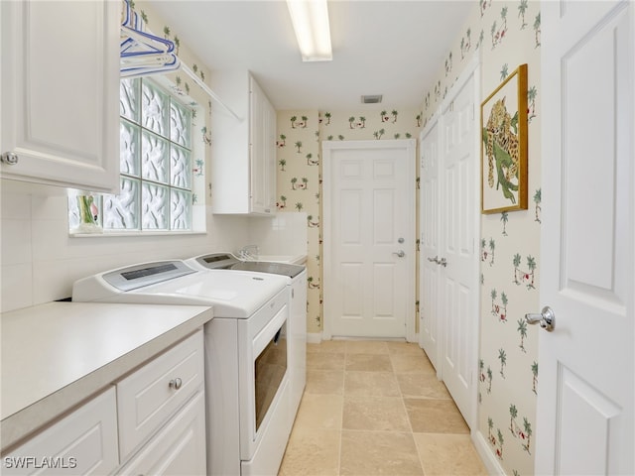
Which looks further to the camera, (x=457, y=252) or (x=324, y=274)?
(x=324, y=274)

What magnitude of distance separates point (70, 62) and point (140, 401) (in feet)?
3.01

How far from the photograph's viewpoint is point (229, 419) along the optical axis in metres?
1.08

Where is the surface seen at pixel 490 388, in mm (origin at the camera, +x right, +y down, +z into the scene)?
(838, 727, 1528)

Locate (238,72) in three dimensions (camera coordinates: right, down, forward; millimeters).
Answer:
(-607, -1272, 2432)

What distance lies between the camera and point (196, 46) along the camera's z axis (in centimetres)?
213

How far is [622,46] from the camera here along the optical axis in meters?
0.59

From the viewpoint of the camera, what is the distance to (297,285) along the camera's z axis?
2023 millimetres

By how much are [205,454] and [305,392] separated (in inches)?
52.5

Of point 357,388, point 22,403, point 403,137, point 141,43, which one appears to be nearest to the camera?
point 22,403

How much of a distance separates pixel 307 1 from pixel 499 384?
6.75 ft

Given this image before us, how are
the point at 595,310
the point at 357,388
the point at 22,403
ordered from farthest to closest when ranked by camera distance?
the point at 357,388
the point at 595,310
the point at 22,403

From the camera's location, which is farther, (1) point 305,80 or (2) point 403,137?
(2) point 403,137

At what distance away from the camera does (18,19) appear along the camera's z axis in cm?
74

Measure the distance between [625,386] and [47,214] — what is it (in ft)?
5.57

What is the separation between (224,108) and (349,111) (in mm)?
1390

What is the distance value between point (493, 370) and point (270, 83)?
256cm

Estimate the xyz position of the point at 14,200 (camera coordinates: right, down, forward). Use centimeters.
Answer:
(-100, -12, 104)

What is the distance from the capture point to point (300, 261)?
299cm

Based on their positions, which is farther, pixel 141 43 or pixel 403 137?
pixel 403 137

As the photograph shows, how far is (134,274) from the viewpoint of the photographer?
1.36 metres

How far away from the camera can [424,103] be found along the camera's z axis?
118 inches

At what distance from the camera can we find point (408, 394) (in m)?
2.24
